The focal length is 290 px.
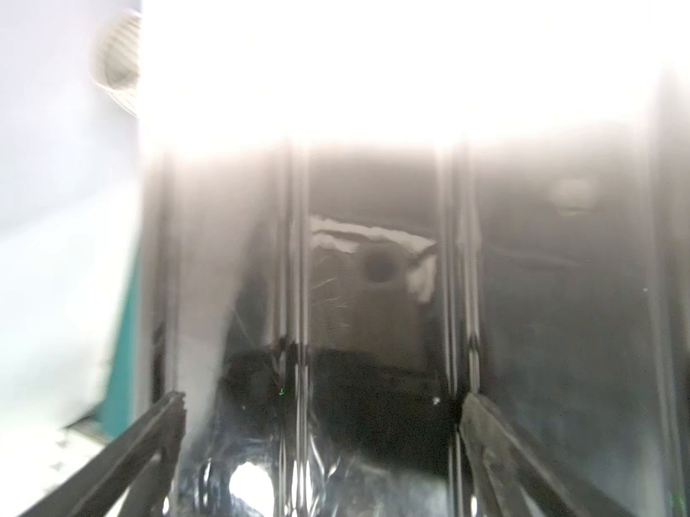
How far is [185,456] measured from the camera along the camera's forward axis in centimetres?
12.9

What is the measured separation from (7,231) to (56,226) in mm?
41

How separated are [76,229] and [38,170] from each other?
71mm

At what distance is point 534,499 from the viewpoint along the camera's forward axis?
0.239 ft

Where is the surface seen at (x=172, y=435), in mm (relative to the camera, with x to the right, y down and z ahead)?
(-54, 52, 88)

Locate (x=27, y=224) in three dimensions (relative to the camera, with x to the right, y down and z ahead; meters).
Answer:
(-0.344, -0.035, 0.290)

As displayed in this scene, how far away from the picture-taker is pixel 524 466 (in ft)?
0.245

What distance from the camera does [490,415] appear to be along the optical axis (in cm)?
9.0

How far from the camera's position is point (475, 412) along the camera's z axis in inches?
3.94

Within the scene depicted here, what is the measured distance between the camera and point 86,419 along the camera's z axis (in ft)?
1.240

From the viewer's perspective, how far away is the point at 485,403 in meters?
0.094

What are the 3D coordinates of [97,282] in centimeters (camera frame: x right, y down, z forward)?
(-33.0, 3.0, 36.4)

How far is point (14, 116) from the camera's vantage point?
266 millimetres

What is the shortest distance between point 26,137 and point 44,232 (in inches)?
3.74

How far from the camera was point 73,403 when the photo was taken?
1.195 feet

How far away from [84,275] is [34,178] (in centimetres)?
12.0
